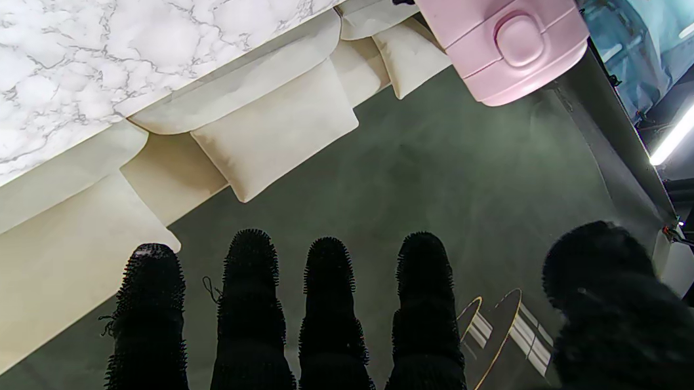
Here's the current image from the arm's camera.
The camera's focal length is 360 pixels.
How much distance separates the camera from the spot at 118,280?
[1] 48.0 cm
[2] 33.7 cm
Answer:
1
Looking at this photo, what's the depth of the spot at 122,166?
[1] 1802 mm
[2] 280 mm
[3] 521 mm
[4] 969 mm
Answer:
3
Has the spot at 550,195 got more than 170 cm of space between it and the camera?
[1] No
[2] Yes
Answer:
1
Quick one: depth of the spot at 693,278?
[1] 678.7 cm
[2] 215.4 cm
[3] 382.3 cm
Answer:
2
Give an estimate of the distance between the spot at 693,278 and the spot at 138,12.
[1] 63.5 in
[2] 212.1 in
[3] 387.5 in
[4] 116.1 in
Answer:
4
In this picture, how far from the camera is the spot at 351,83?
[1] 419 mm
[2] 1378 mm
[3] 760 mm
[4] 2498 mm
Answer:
3
